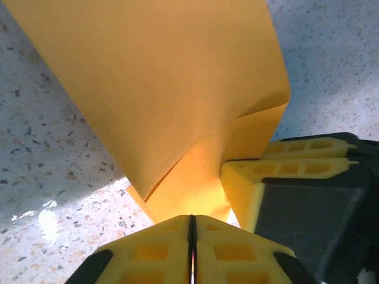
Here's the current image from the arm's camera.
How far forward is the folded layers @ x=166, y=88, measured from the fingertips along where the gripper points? approx. 38 mm
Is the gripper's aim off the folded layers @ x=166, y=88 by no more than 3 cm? no
